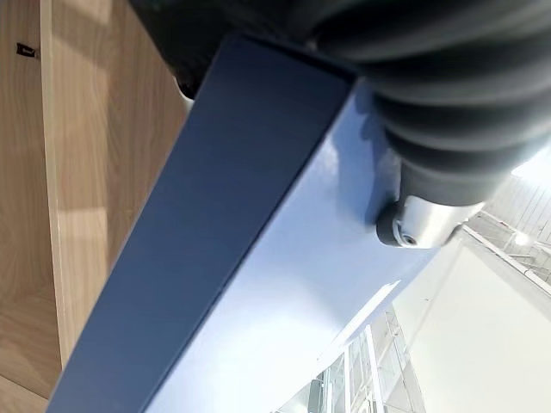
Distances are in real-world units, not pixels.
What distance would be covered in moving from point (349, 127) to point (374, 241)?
74 mm

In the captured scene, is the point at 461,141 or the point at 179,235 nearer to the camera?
the point at 461,141

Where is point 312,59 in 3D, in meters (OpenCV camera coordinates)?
(0.007, -0.036, 0.060)

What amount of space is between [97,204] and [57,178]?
9.6cm

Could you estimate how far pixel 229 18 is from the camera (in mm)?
61

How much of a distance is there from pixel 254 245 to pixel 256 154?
23 millimetres

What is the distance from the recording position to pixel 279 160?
0.066m

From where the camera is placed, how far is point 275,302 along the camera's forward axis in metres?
0.096

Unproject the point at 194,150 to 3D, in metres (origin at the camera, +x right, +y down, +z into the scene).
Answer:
(-0.025, -0.020, 0.077)

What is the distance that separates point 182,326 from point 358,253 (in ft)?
0.251

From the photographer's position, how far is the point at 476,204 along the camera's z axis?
80 millimetres

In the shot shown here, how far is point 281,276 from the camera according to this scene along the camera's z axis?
8.8 cm

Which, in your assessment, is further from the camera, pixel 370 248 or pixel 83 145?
pixel 83 145

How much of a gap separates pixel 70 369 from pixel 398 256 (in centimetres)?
17.3

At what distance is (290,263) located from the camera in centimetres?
8.7

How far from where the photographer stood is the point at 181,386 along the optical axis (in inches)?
3.67

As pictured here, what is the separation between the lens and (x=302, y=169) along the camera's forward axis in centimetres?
6.4

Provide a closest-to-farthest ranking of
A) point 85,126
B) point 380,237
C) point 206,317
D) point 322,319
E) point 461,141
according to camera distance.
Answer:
point 461,141 < point 206,317 < point 380,237 < point 322,319 < point 85,126

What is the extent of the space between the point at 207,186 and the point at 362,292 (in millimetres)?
129

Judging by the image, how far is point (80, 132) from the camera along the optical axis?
42.3 centimetres

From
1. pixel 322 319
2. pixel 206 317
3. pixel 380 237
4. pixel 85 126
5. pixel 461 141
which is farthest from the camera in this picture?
pixel 85 126

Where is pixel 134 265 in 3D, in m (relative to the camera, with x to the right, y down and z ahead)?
(-0.050, 0.015, 0.091)

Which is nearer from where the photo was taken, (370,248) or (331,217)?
(331,217)
